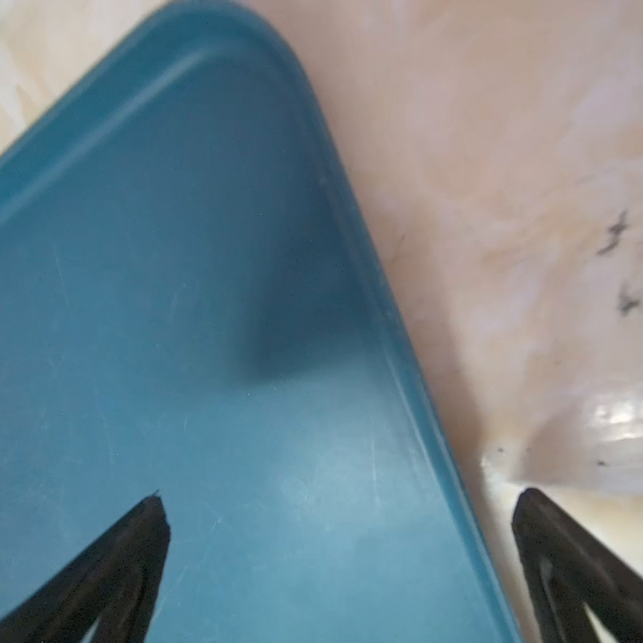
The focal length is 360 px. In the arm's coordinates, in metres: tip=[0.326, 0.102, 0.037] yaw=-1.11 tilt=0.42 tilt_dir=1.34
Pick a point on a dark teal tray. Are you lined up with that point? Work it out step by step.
Dark teal tray: pixel (132, 329)
Spot straight below the gripper: (368, 463)
Gap right in the image ≈ -0.091 m
Gap up in the image ≈ 0.034 m
Image right, in the arm's axes = (cos(yaw), sin(yaw)) = (cos(-1.11), sin(-1.11)) = (0.445, -0.896)
Image up, in the arm's axes = (-sin(yaw), cos(yaw)) = (0.896, 0.445)
Move = gap right × image right + gap up × image up = -0.091 × (0.445, -0.896) + 0.034 × (0.896, 0.445) = (-0.010, 0.097) m
Goal = tip + move = (0.326, 0.102) + (-0.010, 0.097) = (0.316, 0.199) m
Length of the move = √((-0.010)² + 0.097²) = 0.098 m
Lined up (within 0.02 m)? 0.098 ≥ 0.02, so no
